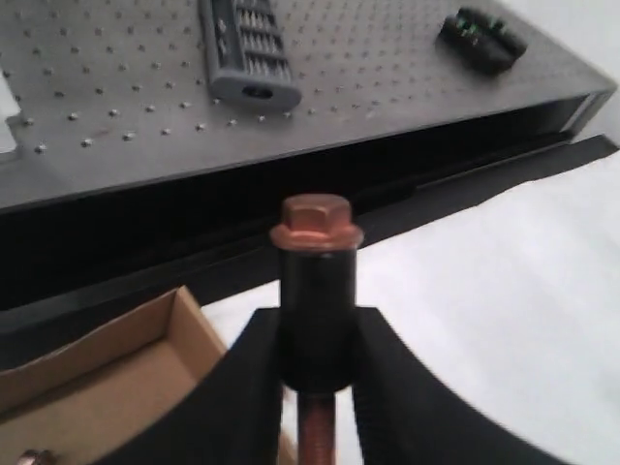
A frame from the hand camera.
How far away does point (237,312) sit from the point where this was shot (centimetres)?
30.4 centimetres.

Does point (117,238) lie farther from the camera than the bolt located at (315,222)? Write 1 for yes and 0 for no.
1

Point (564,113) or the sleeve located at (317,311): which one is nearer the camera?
The sleeve located at (317,311).

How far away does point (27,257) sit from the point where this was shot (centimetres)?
26.6 centimetres.

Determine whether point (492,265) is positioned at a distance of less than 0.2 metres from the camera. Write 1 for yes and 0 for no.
0

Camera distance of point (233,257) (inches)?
13.5 inches.

